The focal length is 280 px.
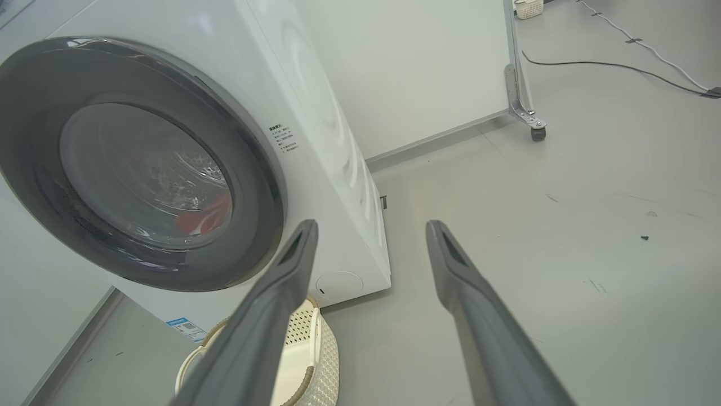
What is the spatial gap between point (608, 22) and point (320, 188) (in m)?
2.030

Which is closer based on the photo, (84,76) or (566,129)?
(84,76)

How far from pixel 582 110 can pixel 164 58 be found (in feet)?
4.002

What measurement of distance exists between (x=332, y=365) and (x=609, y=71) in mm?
1491

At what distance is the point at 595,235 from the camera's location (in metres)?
0.600

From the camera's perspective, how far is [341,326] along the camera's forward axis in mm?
679

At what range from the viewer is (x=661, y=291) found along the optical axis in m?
0.466

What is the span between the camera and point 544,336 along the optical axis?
19.34 inches

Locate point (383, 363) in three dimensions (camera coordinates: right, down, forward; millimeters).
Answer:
(47, 288, 569)

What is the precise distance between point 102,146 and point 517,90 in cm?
117.0

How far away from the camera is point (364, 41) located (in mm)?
869

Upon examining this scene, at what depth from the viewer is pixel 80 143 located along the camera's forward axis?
46.0 cm

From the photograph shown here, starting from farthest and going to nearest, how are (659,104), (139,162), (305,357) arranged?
(659,104) > (305,357) > (139,162)

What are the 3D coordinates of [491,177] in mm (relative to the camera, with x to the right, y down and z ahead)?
(416, -143, 889)

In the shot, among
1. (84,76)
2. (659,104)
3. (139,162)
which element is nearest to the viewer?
(84,76)

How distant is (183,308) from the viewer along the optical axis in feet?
2.223

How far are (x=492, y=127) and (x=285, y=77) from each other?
3.188ft

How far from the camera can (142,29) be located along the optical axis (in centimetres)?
34.9

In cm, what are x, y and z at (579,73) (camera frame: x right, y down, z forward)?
(94.8, -64.0, 117.7)

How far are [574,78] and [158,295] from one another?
167.7 centimetres

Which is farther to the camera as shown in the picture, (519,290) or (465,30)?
(465,30)

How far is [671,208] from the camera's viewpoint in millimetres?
572

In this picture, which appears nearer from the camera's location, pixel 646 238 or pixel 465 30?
pixel 646 238
